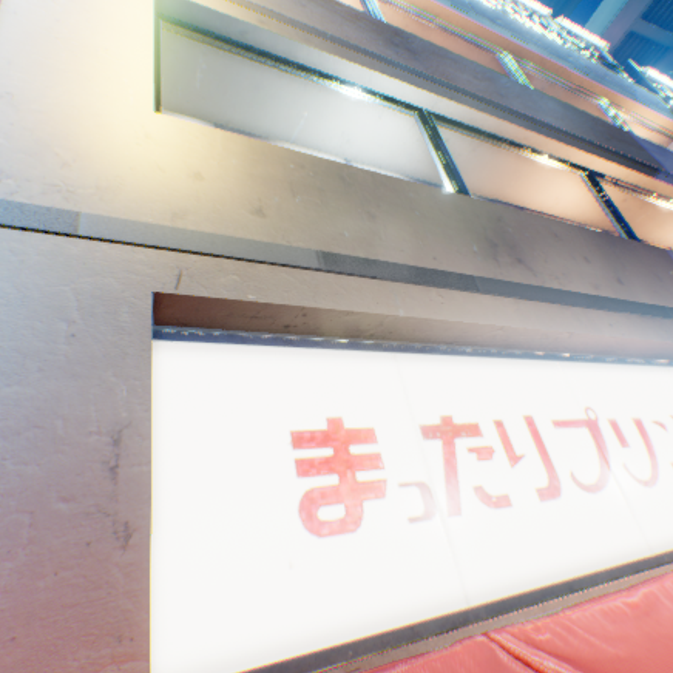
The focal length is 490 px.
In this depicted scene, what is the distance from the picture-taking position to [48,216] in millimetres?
2301

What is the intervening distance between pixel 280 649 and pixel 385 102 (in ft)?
15.6

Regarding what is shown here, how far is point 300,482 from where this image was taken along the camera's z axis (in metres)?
2.40

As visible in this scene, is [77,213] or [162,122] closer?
[77,213]

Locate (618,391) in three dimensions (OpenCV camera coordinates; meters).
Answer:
(2.31, 0.44, 3.98)

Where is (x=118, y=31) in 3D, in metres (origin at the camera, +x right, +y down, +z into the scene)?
(-1.48, -2.08, 3.27)

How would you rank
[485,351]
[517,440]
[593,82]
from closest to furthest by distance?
[517,440]
[485,351]
[593,82]

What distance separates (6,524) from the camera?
5.47 feet

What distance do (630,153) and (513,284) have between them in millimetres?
5368

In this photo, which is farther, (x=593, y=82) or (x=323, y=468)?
(x=593, y=82)

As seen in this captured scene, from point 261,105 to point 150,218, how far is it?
287cm

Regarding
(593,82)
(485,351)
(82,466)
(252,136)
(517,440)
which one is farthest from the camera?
(593,82)

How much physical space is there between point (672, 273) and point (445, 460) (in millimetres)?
4211

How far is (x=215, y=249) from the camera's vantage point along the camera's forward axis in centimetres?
263

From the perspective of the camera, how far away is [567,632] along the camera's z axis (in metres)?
2.03

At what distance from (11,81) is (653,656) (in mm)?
4012

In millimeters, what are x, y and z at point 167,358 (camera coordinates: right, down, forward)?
(-809, 97, 2441)

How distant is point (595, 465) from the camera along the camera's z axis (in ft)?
11.1

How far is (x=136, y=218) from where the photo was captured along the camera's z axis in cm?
251

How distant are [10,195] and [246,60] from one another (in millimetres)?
2938

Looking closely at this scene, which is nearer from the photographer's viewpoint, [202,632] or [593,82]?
[202,632]

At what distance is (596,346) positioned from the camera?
408 centimetres

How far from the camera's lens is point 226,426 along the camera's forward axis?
239cm
